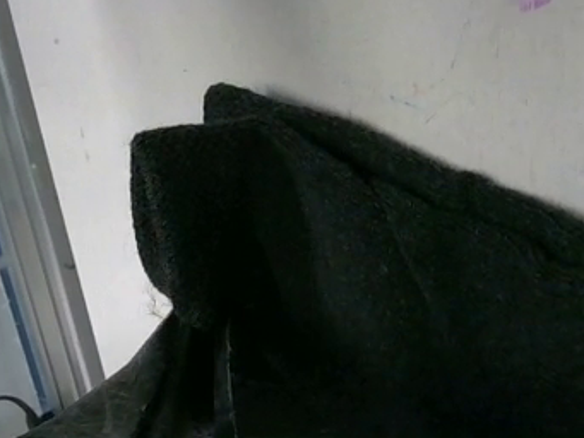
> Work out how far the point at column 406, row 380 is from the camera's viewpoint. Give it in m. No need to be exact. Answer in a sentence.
The distance from the camera to the point at column 406, row 380 is 0.12 m.
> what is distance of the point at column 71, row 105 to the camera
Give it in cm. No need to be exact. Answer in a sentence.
The estimated depth of the point at column 71, row 105 from the camera is 21 cm.
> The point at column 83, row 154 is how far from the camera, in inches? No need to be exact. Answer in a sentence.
The z-distance from the camera to the point at column 83, row 154 is 9 in.
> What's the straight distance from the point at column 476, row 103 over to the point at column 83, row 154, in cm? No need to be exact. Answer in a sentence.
The point at column 476, row 103 and the point at column 83, row 154 sit about 15 cm from each other.
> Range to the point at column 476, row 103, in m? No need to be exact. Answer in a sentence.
Relative to the camera, the point at column 476, row 103 sits at a depth of 0.11 m.
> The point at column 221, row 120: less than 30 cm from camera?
yes
